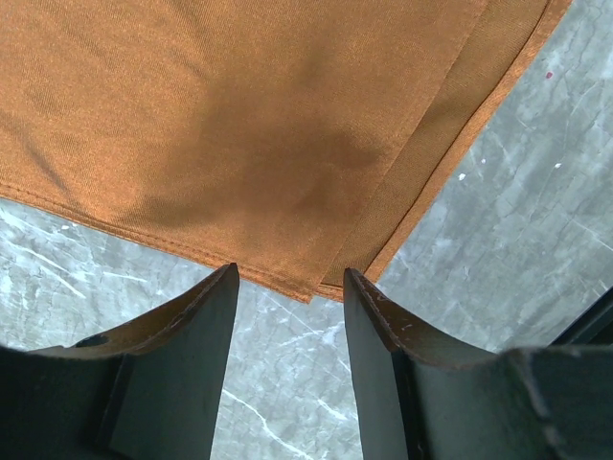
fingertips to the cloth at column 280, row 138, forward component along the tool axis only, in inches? 1.9 in
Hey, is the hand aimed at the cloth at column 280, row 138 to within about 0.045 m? Yep
